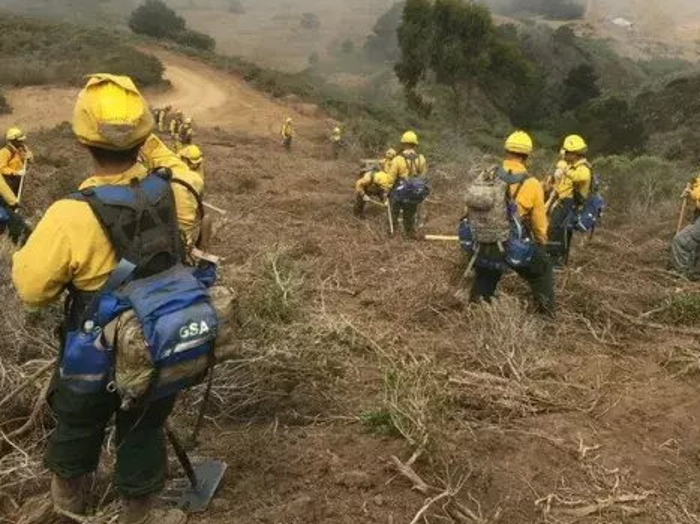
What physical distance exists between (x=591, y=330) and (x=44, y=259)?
4.26 metres

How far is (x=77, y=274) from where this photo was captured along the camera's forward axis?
8.26ft

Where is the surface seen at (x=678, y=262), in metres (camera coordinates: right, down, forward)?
(3.37, 0.01, 7.50)

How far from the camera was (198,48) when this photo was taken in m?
38.5

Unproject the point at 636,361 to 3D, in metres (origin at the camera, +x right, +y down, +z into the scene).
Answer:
(2.00, 0.70, 5.10)

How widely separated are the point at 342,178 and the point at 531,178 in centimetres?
1031

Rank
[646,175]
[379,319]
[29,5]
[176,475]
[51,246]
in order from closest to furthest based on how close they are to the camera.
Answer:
[51,246]
[176,475]
[379,319]
[646,175]
[29,5]

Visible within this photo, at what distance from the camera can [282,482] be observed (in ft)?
10.7

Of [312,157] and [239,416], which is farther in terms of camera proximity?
[312,157]

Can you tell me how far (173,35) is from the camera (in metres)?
40.5

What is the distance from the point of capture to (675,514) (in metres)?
3.30

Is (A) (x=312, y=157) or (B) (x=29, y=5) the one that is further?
(B) (x=29, y=5)

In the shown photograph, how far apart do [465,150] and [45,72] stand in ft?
50.8

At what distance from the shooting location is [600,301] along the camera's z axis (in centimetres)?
600

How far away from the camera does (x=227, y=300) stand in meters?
2.70

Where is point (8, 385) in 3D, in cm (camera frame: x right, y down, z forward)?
(-173, 62, 367)

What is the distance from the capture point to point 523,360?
4518mm

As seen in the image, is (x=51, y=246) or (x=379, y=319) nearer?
(x=51, y=246)

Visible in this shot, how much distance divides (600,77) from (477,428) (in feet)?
143

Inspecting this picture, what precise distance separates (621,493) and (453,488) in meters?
0.89

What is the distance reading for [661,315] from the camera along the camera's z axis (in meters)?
6.00

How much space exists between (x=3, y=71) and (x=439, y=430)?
26.3 metres

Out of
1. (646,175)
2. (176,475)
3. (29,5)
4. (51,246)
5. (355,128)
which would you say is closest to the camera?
(51,246)
